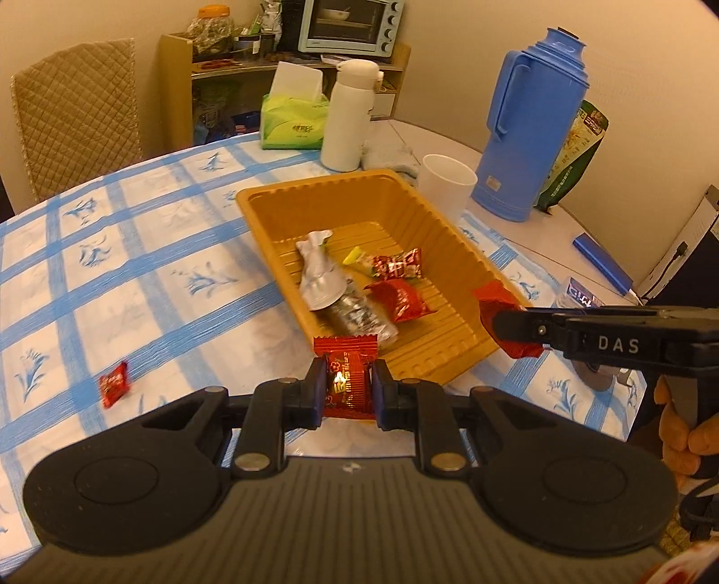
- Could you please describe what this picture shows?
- A black gripper holds a red wrapped item above a table with a blue and white patterned cloth, where an orange tray contains several wrapped items, while another gripper device holds a red item on the right and household objects stand in the background.
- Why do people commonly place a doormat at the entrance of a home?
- It allows people to wipe dirt and moisture from their shoes before entering.
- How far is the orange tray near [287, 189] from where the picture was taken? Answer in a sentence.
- From where the picture was taken, the orange tray near [287, 189] is about 360 millimeters away.
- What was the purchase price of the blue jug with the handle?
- The photo cannot show that.
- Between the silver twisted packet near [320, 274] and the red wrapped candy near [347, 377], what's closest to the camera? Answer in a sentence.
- Of the silver twisted packet near [320, 274] and the red wrapped candy near [347, 377], the lower depth value goes to the red wrapped candy.
